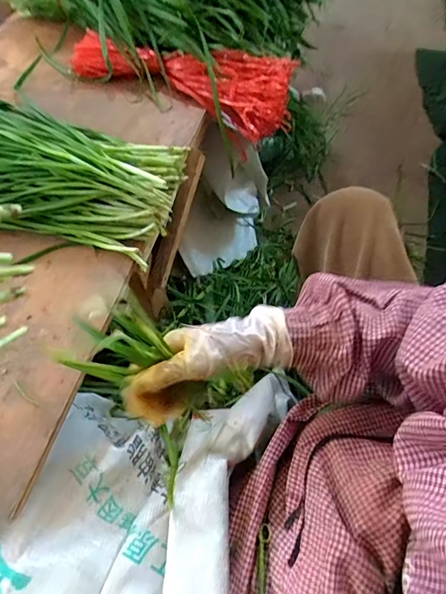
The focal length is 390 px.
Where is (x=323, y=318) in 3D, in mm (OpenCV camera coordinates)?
(91, 19, 355)

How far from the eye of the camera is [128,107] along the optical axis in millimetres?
583

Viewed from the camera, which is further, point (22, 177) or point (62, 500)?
point (22, 177)

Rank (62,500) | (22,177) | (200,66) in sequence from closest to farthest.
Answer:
1. (62,500)
2. (22,177)
3. (200,66)

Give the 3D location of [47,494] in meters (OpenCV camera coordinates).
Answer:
(-0.177, 0.199, 0.393)

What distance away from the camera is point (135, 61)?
0.577 metres

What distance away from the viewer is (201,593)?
33.6 cm

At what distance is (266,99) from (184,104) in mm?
121

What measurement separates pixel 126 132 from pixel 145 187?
0.624 feet

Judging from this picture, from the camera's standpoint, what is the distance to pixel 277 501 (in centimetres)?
39.3

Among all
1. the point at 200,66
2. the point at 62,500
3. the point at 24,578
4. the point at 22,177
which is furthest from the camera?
the point at 200,66

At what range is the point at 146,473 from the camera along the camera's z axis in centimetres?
46.4

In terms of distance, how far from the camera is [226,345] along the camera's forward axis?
0.336 meters

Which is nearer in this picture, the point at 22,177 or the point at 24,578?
the point at 24,578

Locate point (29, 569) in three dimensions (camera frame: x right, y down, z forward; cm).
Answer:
(-17.2, 24.2, 34.7)

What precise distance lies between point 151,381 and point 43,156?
289mm

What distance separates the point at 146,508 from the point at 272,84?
54.4 cm

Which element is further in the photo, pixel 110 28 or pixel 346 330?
pixel 110 28

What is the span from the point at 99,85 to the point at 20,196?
10.01 inches

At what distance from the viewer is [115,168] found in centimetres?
43.1

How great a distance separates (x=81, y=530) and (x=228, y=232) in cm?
62.0

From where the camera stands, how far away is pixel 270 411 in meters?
0.522

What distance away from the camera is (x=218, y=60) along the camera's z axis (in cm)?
54.6
